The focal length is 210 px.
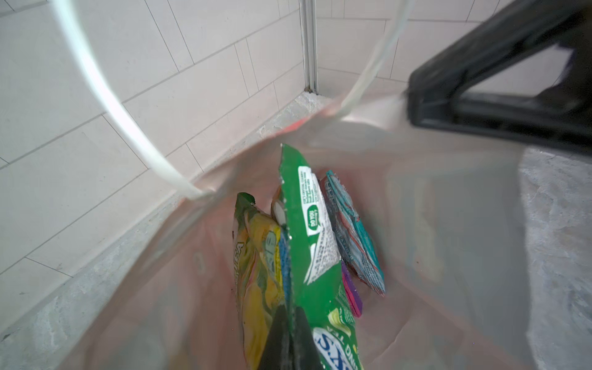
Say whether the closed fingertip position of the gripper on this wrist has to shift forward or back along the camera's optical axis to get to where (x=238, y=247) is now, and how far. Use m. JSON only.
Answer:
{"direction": "forward", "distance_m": 0.034}

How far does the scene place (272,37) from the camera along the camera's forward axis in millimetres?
541

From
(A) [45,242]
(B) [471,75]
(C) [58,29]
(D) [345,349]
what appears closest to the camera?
(B) [471,75]

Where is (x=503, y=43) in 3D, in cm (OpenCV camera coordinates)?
(6.6, -4.3, 6.3)

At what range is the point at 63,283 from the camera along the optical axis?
0.379 meters

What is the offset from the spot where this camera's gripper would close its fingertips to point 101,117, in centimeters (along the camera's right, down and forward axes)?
(-33.1, -17.8, 27.1)

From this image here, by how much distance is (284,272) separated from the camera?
0.305 feet

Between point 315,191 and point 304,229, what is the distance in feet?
0.066

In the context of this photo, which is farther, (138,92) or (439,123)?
(138,92)

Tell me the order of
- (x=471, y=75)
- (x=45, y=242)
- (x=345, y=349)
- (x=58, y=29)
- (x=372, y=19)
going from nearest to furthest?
(x=471, y=75) → (x=345, y=349) → (x=58, y=29) → (x=45, y=242) → (x=372, y=19)

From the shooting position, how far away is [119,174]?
0.422m

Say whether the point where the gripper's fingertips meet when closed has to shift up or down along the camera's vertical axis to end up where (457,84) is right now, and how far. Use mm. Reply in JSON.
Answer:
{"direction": "up", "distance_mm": 86}

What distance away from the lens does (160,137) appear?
0.449m

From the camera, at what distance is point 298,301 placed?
0.092 m

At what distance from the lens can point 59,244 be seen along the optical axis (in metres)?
0.400

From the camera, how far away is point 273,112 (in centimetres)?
64.7

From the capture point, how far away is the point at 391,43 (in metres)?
0.509

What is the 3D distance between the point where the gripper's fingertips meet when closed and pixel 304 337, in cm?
2.5

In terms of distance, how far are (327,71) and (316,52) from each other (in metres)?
0.063

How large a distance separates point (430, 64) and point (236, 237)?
125 mm

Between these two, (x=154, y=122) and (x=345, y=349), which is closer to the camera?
(x=345, y=349)

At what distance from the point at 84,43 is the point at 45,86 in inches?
3.31

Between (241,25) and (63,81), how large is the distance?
1.140 feet

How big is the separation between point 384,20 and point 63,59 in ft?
2.065

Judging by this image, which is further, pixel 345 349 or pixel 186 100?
pixel 186 100

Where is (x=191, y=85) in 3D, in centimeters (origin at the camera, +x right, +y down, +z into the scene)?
(-21.0, -22.1, 44.7)

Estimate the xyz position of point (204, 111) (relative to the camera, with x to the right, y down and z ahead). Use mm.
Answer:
(-199, -185, 494)
